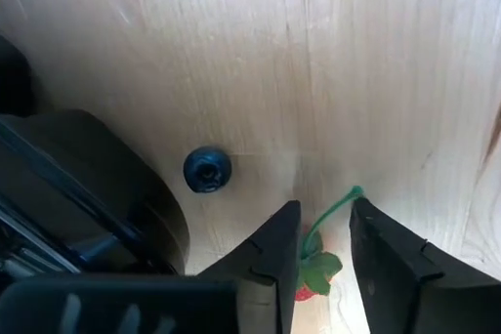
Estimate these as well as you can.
Suppose the dark glossy round berry near (206, 163) is rotated so it points at the green stem near (356, 192). Does it then point right or left in the camera's view?
Answer:
right
After turning this image a quarter turn clockwise, is the green stem near (356, 192) above or below the dark glossy round berry near (206, 163)?
Answer:
below
